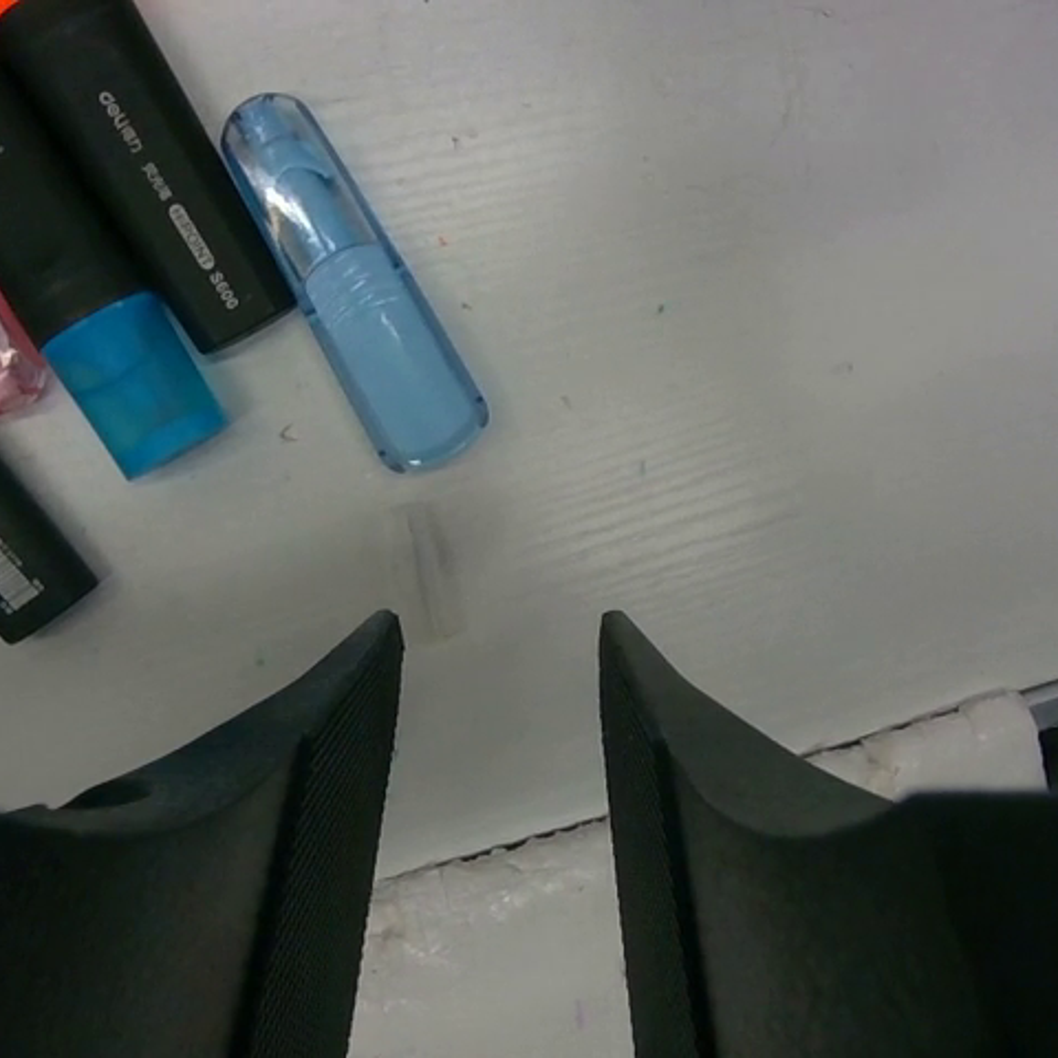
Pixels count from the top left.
Figure out the length of the blue highlighter. Roughly is fine. Spell it out. Nine centimetres
Find the depth of the blue highlighter. Roughly is fine. Spell it out. Nineteen centimetres
The blue highlighter width? Roughly is fine. Spell it out. Two centimetres
